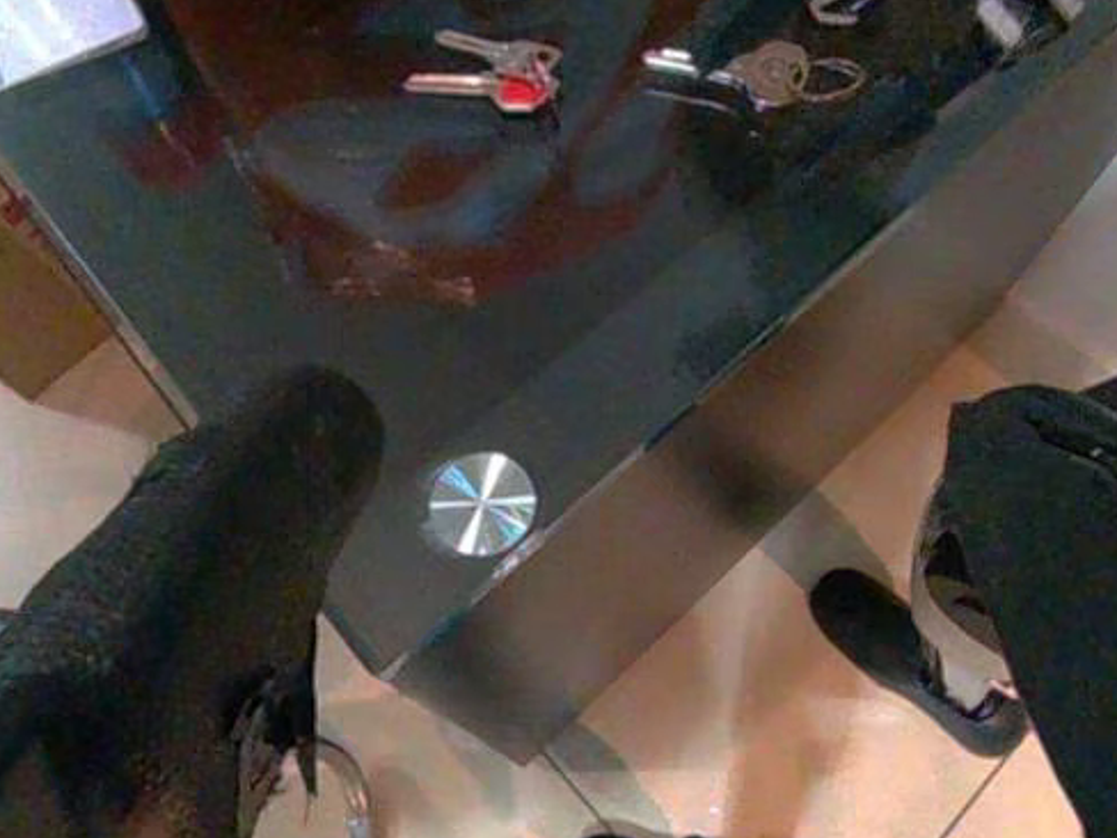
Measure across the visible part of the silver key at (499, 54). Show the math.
Real span ≈ 3.6 cm
Edges: (452, 49), (557, 62)
Span in the image = √((557 - 452)² + (62 - 49)²) = 106 px
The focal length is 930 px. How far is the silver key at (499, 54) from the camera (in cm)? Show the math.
Distance = focal length · real span / span in the image = 930 · 3.6 / 106 = 31.6 cm
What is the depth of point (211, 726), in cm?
6.9
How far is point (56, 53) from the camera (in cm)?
30.9
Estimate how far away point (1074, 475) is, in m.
0.081
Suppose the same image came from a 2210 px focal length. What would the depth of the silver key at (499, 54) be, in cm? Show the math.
Distance = focal length · real span / span in the image = 2210 · 3.6 / 106 = 75.1 cm
